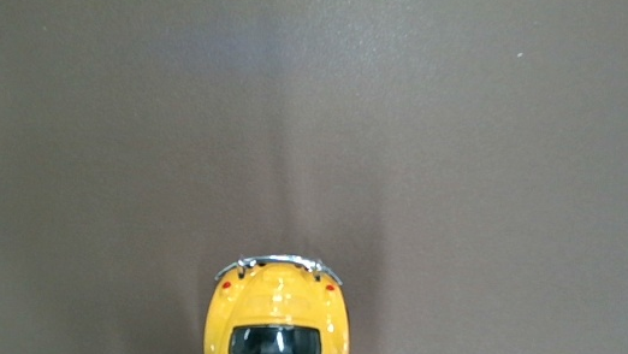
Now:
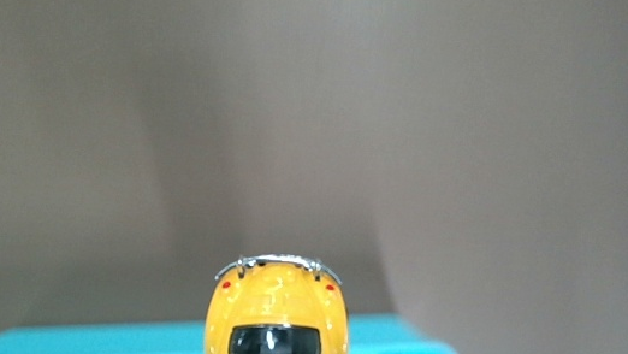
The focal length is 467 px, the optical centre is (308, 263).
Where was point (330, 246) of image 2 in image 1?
out of view
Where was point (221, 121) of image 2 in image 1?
[179, 276]
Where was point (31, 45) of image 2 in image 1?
out of view
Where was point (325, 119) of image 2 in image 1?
[391, 296]
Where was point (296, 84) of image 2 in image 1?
[341, 221]
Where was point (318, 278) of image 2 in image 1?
moved
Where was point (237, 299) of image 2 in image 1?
moved
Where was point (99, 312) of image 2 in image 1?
out of view
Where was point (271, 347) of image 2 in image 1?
moved
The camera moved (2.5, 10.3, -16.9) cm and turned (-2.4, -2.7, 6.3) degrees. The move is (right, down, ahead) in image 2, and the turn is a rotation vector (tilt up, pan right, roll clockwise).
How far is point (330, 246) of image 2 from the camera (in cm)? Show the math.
Same point in image 1: out of view, so can't triangulate
Depth by eye ≈ 34.3 cm
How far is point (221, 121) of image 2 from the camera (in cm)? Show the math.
Same point in image 1: (179, 276)
Lens distortion: small
Without the rotation = (179, 276) rotated by (2.4, 2.7, -6.3) degrees = (204, 269)
Shift in y = 269 − 121 = 148 px
Pixels from centre = 269 − 263 = 6 px
Depth = (focal length × move down − pixels from centre × move ahead) / shift = (467 × 10.3 − 6 × (-16.9)) / 148 = (4810.1 − (-101.4)) / 148 = 4911.5 / 148 = 33.2 cm
